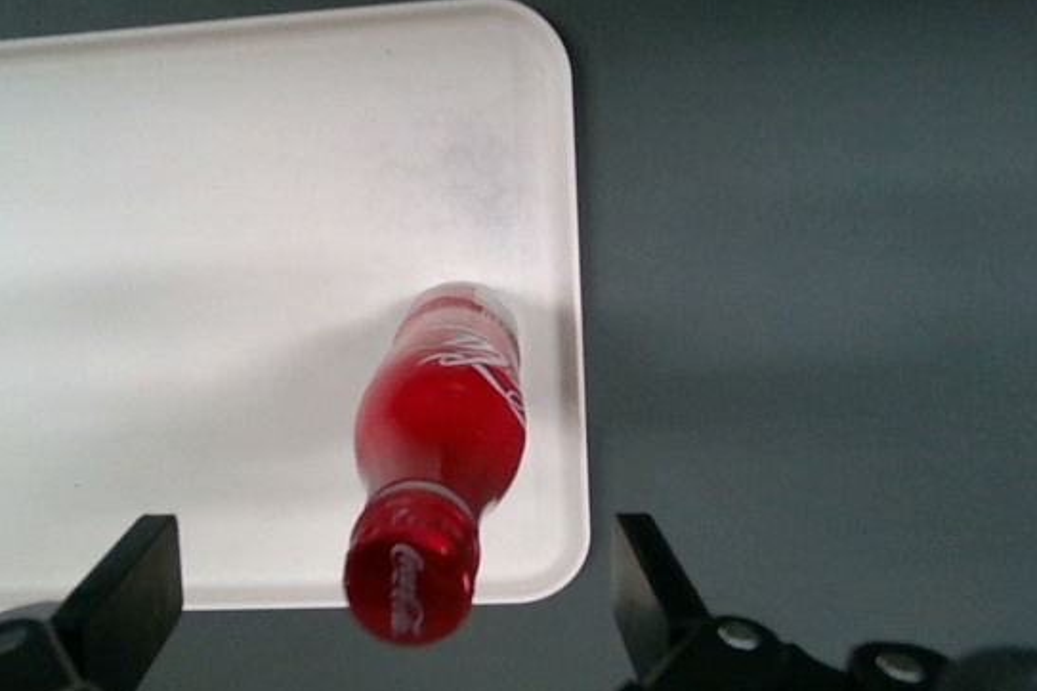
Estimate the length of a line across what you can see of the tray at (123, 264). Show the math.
Real size ≈ 27.2 cm
Edges: (189, 26), (203, 608)
Size in the image = √((203 - 189)² + (608 - 26)²) = 582 px
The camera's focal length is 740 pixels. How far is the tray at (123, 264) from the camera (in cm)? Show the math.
Distance = focal length × real size / size in the image = 740 × 27.2 / 582 = 34.6 cm
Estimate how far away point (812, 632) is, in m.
0.344
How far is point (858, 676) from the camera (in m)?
0.090
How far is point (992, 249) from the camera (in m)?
0.306
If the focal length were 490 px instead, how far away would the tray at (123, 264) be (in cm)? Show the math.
Distance = focal length × real size / size in the image = 490 × 27.2 / 582 = 22.9 cm
